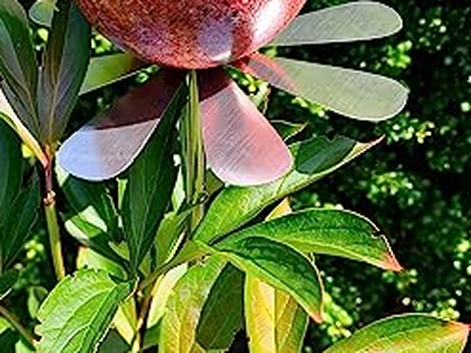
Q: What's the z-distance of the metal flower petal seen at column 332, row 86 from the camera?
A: 85.9 cm
